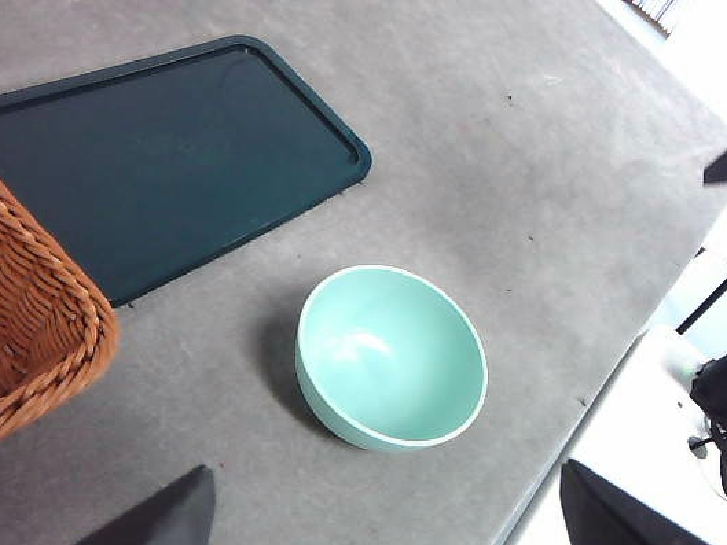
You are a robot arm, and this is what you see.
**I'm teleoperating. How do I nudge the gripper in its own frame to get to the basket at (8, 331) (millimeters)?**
It's 195 mm to the left, 42 mm down and 194 mm forward in the gripper's frame.

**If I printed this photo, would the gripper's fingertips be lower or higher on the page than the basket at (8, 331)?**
In the photo, the gripper's fingertips appear lower than the basket at (8, 331).

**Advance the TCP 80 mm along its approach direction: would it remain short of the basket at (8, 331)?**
Yep.

